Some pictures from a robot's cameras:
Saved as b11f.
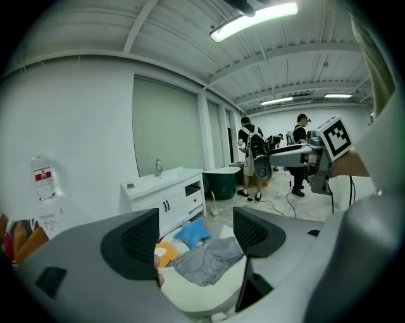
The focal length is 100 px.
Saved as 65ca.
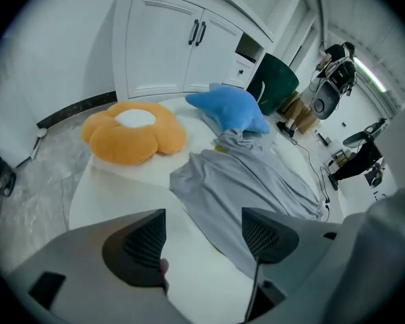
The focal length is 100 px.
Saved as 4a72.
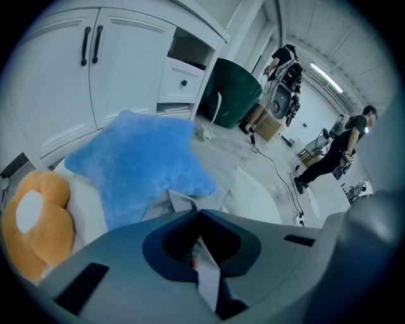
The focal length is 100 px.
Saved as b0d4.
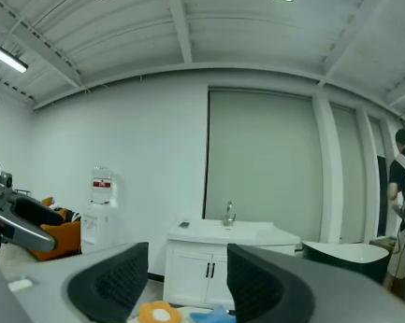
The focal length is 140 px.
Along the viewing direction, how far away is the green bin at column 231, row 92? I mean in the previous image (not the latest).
0.86 m

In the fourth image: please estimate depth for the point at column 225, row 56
1.65 m

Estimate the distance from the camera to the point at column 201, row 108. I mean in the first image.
2.20 m

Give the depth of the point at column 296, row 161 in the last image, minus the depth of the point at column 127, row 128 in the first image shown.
0.60 m

